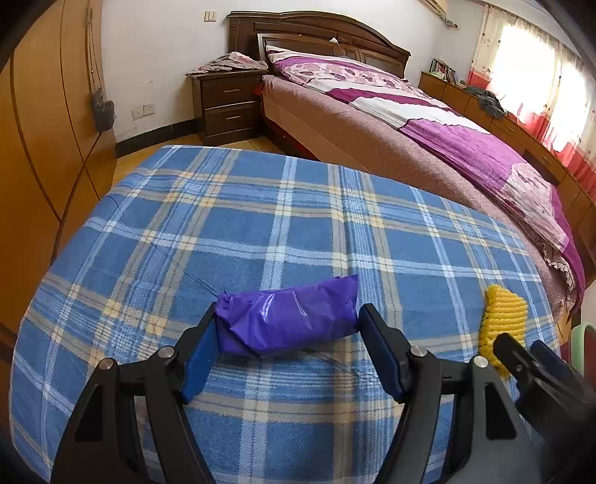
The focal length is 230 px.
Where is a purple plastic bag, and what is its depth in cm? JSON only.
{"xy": [259, 323], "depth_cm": 9.9}
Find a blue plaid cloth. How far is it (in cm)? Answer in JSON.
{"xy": [201, 222], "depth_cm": 17.2}
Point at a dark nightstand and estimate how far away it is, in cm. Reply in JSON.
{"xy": [226, 103], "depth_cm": 118.9}
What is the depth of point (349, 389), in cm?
10.7
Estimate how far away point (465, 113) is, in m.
1.90
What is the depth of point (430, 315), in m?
0.14
